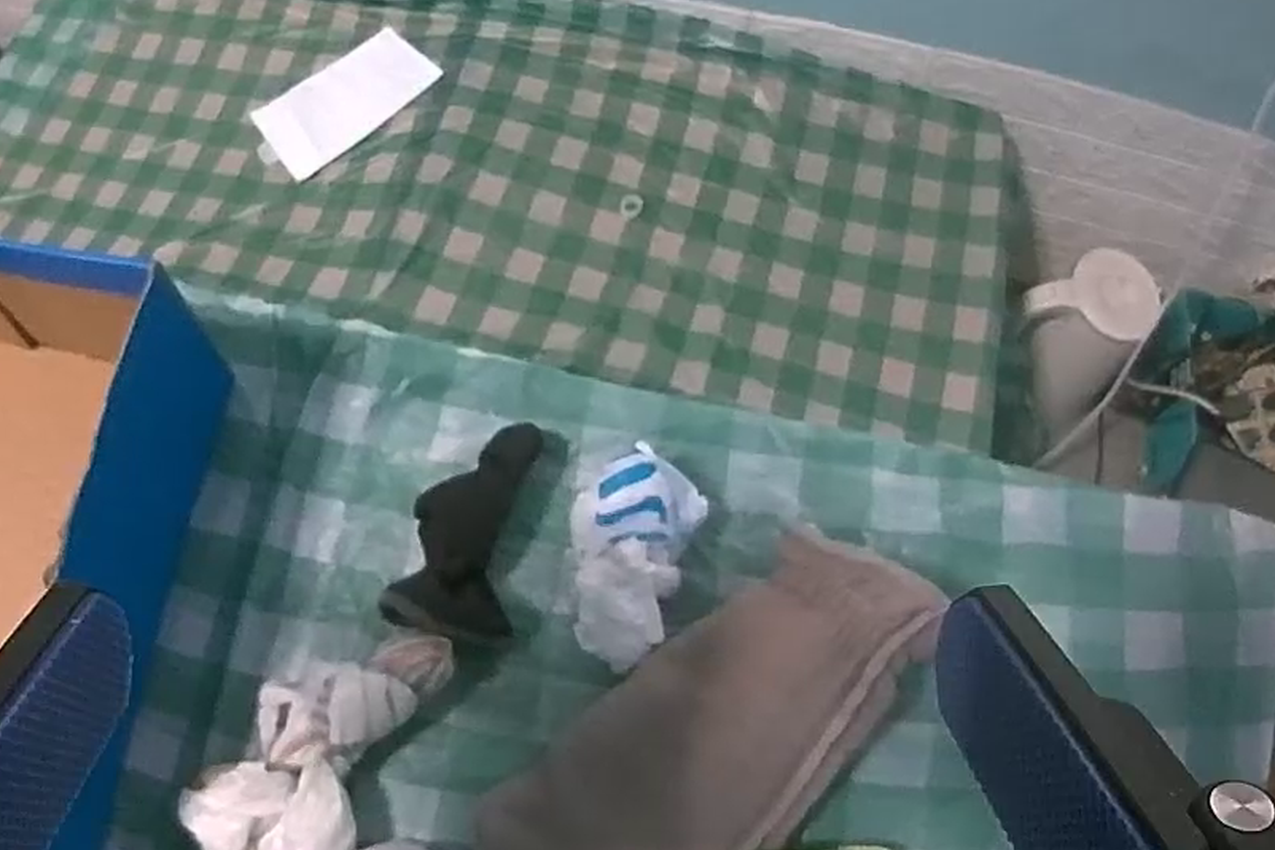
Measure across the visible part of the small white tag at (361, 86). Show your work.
True size ≈ 18.5 cm
Edge pixels: (273, 149), (416, 48)
Size in pixels = √((416 − 273)² + (149 − 48)²) = 175 px
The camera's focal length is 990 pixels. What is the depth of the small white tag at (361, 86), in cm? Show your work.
Distance = focal length × true size / size in pixels = 990 × 18.5 / 175 = 104.7 cm
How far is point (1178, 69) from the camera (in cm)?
83.2
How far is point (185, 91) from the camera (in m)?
1.03
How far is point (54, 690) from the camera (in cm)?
8.8
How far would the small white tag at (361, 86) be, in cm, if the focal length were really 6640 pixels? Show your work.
Distance = focal length × true size / size in pixels = 6640 × 18.5 / 175 = 701.9 cm
